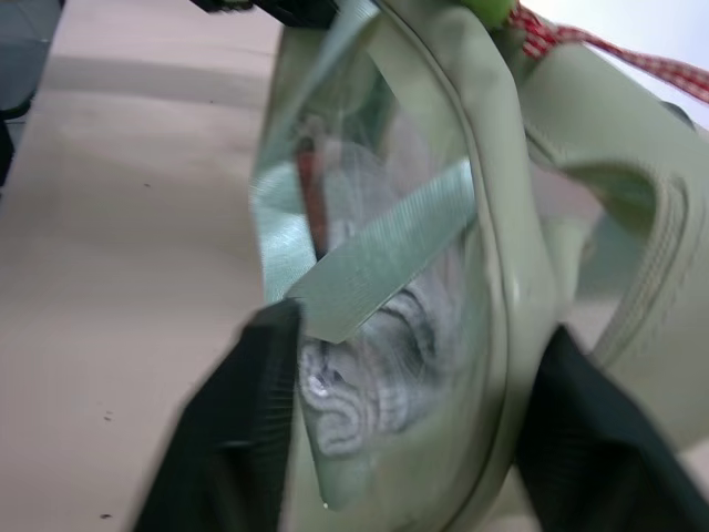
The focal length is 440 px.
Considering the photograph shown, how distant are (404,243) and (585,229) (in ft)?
0.128

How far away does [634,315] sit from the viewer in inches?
3.20

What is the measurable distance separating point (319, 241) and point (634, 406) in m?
0.142

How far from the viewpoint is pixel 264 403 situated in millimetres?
65

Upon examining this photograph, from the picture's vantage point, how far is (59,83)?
33.3 centimetres

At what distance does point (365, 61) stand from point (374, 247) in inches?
2.85

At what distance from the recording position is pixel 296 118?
0.191 meters

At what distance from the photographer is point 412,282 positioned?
0.117 metres

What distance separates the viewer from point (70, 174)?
0.266 m

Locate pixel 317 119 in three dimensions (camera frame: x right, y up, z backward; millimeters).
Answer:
(-14, 63, -188)

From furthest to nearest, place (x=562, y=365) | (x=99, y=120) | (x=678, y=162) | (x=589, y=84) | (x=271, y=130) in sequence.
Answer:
1. (x=99, y=120)
2. (x=271, y=130)
3. (x=589, y=84)
4. (x=678, y=162)
5. (x=562, y=365)

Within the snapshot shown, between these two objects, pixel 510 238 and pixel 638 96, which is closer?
pixel 510 238

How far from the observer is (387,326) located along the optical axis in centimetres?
12.7

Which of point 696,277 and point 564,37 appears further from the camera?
point 564,37

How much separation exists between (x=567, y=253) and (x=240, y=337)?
2.50 inches

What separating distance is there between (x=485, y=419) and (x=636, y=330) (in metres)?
0.037

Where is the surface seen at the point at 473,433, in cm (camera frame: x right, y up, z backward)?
(2.0, -2.7, -7.1)

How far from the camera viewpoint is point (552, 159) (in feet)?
0.340

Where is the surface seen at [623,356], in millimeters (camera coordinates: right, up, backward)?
(53, -18, -84)

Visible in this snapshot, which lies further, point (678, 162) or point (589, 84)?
point (589, 84)

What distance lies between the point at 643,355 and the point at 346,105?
5.23 inches

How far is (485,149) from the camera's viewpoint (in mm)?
89

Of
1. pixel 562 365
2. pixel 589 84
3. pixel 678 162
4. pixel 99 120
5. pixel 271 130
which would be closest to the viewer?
pixel 562 365
